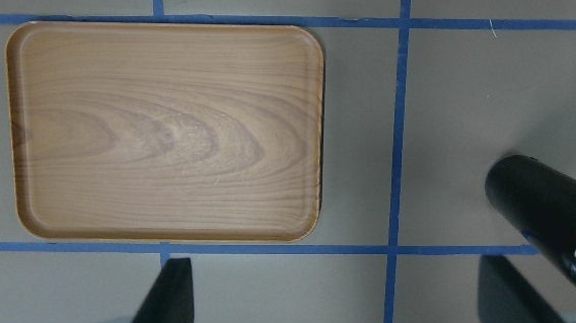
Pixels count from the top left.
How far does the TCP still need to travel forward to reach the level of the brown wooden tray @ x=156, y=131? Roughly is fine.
13 inches.
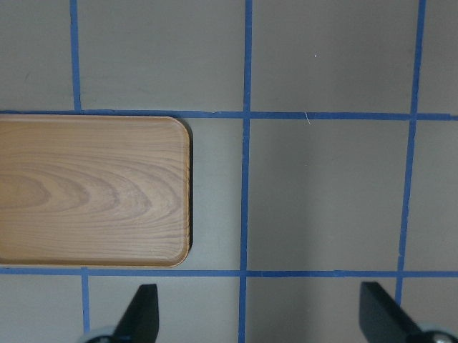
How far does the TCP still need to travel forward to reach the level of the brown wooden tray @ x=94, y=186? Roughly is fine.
13 inches.
